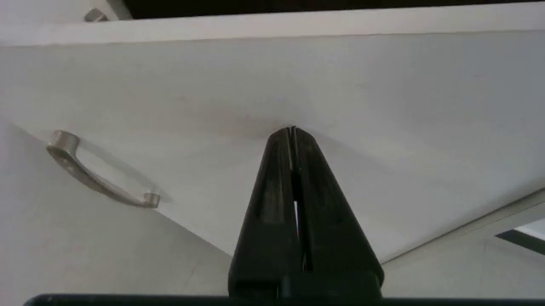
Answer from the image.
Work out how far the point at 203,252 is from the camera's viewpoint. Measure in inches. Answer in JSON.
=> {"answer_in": 34.8}
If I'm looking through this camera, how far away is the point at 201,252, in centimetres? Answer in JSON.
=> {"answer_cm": 88.6}
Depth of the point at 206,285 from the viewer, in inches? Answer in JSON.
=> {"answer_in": 33.0}
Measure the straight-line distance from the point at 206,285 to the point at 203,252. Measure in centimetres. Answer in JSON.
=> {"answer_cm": 9.7}
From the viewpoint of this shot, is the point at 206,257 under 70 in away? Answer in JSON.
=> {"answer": true}
